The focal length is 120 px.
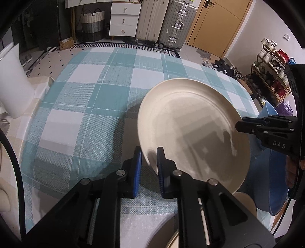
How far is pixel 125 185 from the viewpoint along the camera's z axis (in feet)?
0.22

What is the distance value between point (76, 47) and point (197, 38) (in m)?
2.42

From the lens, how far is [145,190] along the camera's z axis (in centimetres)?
15.6

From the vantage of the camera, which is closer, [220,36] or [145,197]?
[145,197]

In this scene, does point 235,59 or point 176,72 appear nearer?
point 176,72

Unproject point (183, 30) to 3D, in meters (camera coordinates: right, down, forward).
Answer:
(0.516, -1.357, 1.356)

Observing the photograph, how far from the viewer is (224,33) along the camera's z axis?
1752 millimetres

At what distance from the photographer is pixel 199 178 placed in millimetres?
143

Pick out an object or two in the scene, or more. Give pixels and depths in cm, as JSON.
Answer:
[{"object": "large cream plate", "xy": [190, 129], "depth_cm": 18.5}]

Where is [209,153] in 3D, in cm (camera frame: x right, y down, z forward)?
(10.3, 5.9, 17.3)

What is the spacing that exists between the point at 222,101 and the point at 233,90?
0.24 meters

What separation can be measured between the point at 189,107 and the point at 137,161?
0.490 feet

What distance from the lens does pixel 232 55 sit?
210.5 centimetres

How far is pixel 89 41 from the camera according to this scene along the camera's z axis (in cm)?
137.7

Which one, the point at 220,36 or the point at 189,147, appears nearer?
the point at 189,147

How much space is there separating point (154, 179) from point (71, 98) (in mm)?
228

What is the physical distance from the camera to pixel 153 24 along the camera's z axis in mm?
1291

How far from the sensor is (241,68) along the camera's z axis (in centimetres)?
184.7
